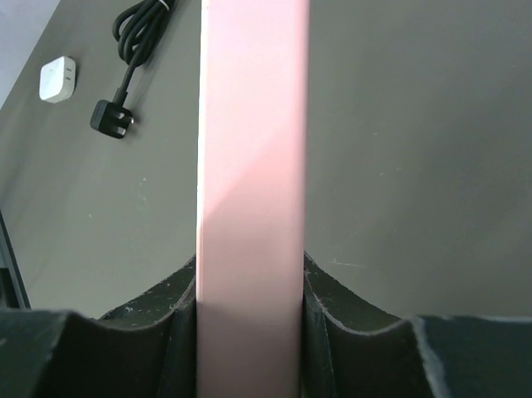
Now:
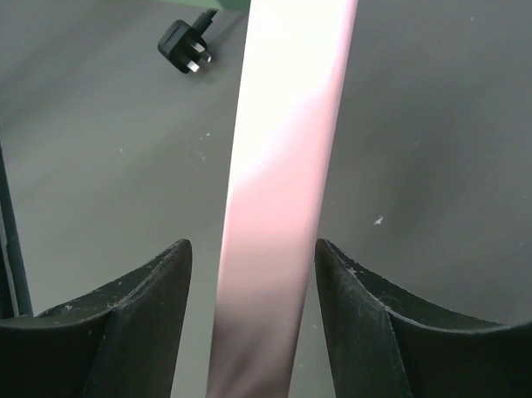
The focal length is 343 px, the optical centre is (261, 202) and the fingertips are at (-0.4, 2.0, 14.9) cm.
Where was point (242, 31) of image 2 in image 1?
[153, 91]
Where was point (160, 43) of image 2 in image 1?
[90, 122]
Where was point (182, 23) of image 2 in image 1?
[103, 101]
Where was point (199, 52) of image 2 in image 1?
[120, 118]
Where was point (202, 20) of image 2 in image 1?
[119, 94]
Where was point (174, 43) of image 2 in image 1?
[100, 118]
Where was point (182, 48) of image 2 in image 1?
[110, 120]
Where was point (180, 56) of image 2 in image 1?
[111, 126]
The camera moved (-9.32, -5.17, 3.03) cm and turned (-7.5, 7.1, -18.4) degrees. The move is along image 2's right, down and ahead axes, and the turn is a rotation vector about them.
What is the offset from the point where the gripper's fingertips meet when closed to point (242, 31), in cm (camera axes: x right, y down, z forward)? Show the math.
In image 1: (153, 91)
Lens distortion: small
With the camera's turn undone = (153, 91) rotated by (7.5, -7.1, 18.4) degrees = (150, -6)
Disparity in x = 150 − 242 = -92 px
Pixels from centre = 150 − 261 = -111 px
Depth = (focal length × move right − pixels from centre × move ahead) / disparity = (343 × (-9.32) − (-111) × 3.03) / (-92) = (-3196.76 − (-336.33)) / (-92) = -2860.43 / (-92) = 31.1 cm
Right of the camera = (x − centre x) × depth / focal length = (242 − 261) × 31.1 / 343 = -1.7 cm
Down from the camera = (y − centre y) × depth / focal length = (31 − 202) × 31.1 / 343 = -15.5 cm
From the fingertips = (right, down, depth) − fingertips = (-1.7, -15.5, 31.1) − (-0.4, 2.0, 14.9) = (-1.3, -17.5, 16.2) cm
Between the fingers? no
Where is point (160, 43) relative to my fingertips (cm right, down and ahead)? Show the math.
In image 1: (90, 122)
Lens distortion: small
With the camera's turn undone = (90, 122) rotated by (7.5, -7.1, 18.4) degrees = (70, 1)
Disparity in x = 70 − 160 = -90 px
Pixels from centre = 70 − 261 = -191 px
Depth = (focal length × move right − pixels from centre × move ahead) / disparity = (343 × (-9.32) − (-191) × 3.03) / (-90) = (-3196.76 − (-578.73)) / (-90) = -2618.03 / (-90) = 29.1 cm
Right of the camera ≈ -8.7 cm
Down from the camera ≈ -13.7 cm
From the fingertips = (right, down, depth) − fingertips = (-8.7, -13.7, 29.1) − (-0.4, 2.0, 14.9) = (-8.3, -15.7, 14.2) cm
Between the fingers? no
